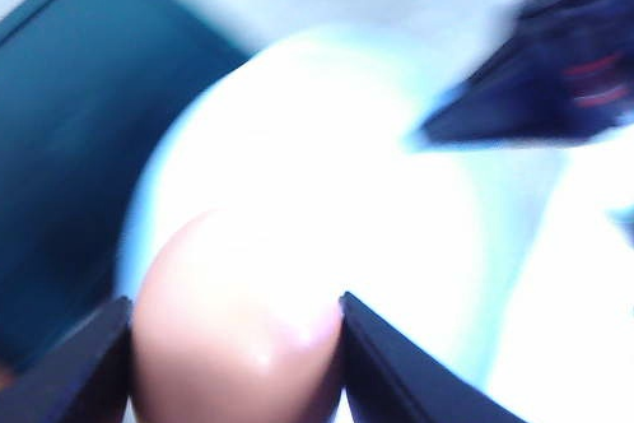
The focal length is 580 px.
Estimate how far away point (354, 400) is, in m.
0.11
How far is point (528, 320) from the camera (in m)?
0.40
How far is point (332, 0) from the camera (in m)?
0.46
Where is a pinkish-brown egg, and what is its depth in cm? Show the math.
Position in the image: (237, 320)
Opposite edges: (134, 344), (338, 344)
Span in pixels = 338 − 134 = 204 px
True span ≈ 3.7 cm
Distance = focal length × true span ÷ span in pixels = 580 × 3.7 ÷ 204 = 10.5 cm
